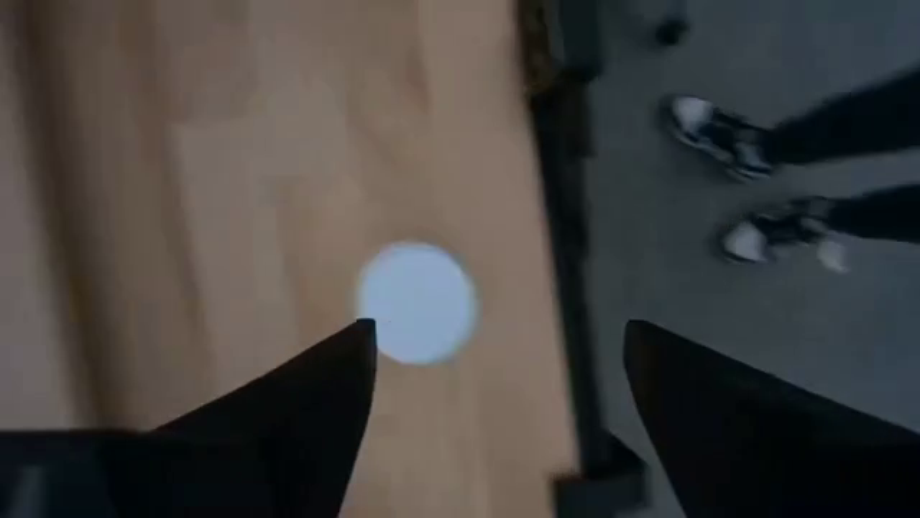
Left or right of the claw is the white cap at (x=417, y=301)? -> For the white cap at (x=417, y=301), it's left.
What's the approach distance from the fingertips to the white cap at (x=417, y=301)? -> 6.2 centimetres from the fingertips.
